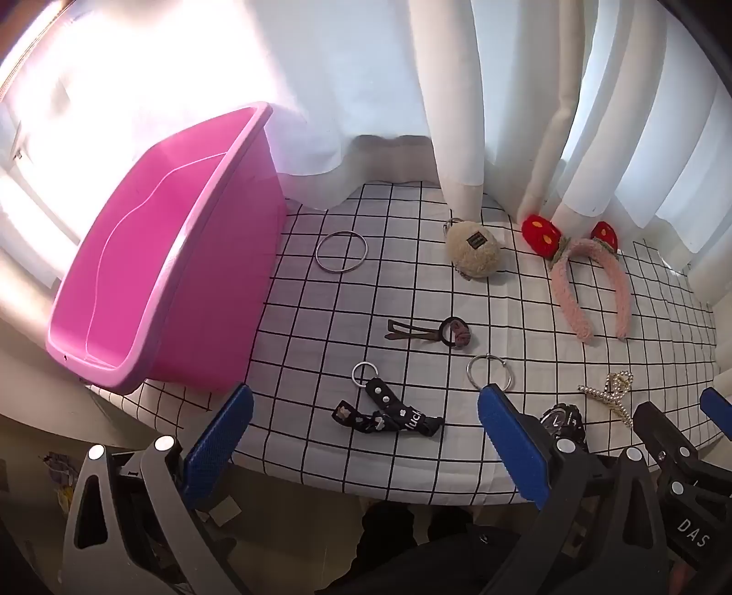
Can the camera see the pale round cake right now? no
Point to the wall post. I can't find the wall post in this picture.
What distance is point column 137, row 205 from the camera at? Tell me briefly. About 304 millimeters from the camera.
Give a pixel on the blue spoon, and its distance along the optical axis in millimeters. I can't see the blue spoon here.
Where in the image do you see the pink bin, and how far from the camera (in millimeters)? column 151, row 274, 351 millimeters
